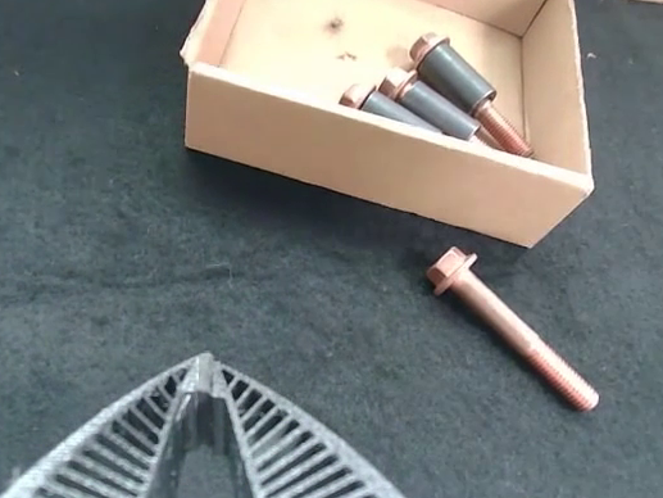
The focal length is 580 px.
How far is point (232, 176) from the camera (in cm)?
22.2
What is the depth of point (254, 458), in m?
0.098
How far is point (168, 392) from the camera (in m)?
0.119
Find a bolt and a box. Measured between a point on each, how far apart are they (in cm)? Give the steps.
Bolt: pixel (517, 335), depth ≈ 20.2 cm
Box: pixel (373, 155), depth ≈ 19.6 cm
Difference in the image plane ≈ 7.9 cm
Depth difference = 20.2 - 19.6 = 0.6 cm
Total distance = √(difference in the image plane² + depth difference²) = √(7.9² + 0.6²) = 7.9 cm
